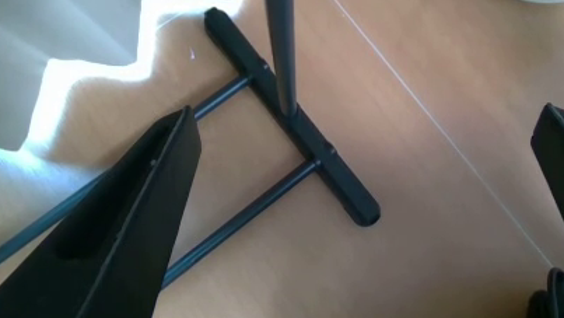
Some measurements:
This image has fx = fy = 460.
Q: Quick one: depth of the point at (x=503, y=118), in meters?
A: That's 0.700 meters.
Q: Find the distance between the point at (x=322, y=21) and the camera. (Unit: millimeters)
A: Approximately 739 millimeters.
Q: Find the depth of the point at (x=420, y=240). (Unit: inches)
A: Somewhere near 26.5 inches.
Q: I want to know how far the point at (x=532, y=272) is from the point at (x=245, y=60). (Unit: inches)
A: Around 21.3 inches.
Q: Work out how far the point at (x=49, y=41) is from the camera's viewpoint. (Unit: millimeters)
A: The point at (x=49, y=41) sits about 632 millimeters away.
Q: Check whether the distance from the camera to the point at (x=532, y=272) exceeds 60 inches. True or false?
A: false
